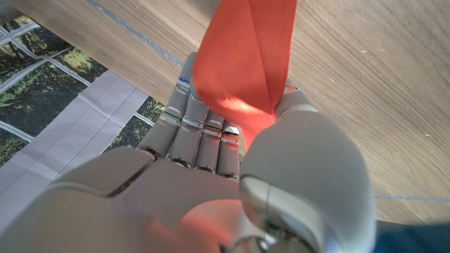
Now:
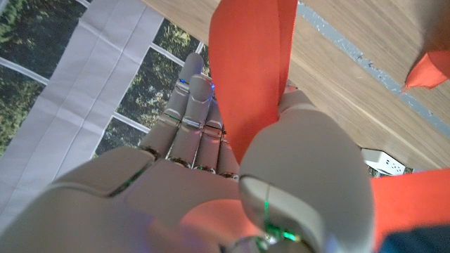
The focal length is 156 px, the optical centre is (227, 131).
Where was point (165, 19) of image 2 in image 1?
[149, 96]
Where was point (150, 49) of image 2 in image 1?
[134, 116]
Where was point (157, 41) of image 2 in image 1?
[140, 111]
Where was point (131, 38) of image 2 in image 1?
[119, 108]
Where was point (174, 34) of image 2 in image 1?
[155, 107]
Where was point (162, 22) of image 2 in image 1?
[146, 99]
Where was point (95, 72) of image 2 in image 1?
[81, 132]
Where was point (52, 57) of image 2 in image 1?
[44, 119]
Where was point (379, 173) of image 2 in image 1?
hidden
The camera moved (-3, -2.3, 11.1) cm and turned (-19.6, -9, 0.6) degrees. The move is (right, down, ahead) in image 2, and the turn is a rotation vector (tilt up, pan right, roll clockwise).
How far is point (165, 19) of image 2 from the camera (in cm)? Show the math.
In image 1: (149, 96)
Lens distortion: small, but non-square pixels can throw off triangulation
Depth ~ 43.6 cm
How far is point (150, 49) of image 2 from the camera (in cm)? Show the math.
In image 1: (134, 116)
Lens distortion: small, but non-square pixels can throw off triangulation
Depth ~ 42.8 cm
